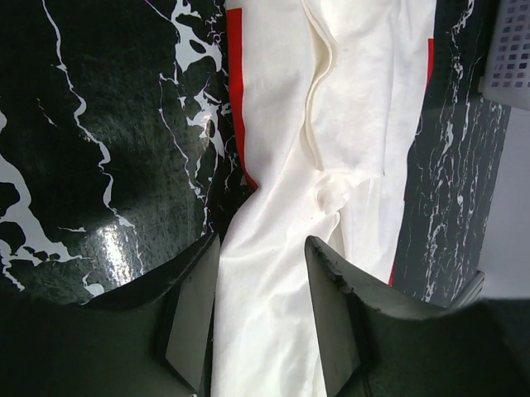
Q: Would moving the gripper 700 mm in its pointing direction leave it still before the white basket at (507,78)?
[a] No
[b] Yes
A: [a]
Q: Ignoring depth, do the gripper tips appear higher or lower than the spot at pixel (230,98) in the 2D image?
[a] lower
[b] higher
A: [a]
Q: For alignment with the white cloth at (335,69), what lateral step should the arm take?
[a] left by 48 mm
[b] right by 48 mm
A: [b]
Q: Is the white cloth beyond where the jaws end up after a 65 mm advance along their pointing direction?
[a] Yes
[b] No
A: [a]
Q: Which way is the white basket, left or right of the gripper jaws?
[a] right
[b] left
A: [a]
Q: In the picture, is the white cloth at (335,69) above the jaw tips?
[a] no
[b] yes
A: [b]
